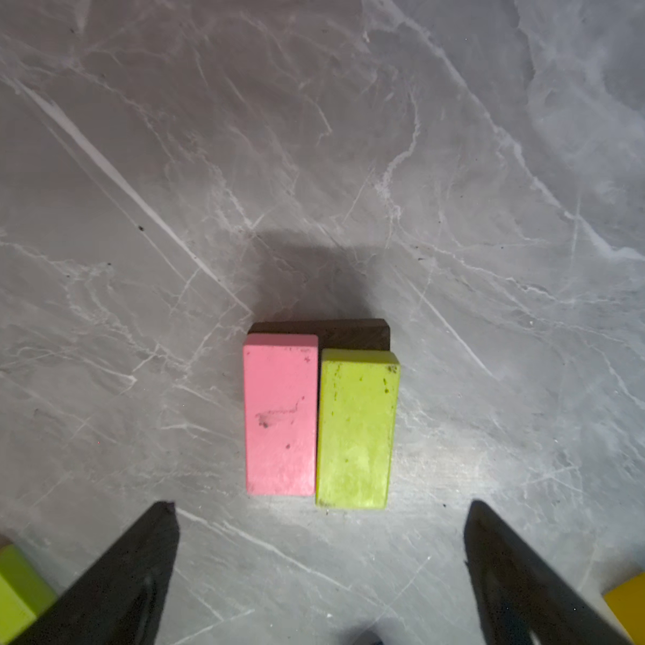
1. How much space is there between your fingertips and the yellow cube at pixel 1,589? Give it in centimetres.
21.9 cm
2. How far ahead along the tool axis is the lime bar at pixel 359,374 from the TCP? Give it in centimetres.
5.5 cm
3. What left-right and up-down translation of the end effector aligns it with the lime bar at pixel 359,374, leaving depth alone? Give it in centimetres.
right by 1.7 cm, up by 0.6 cm
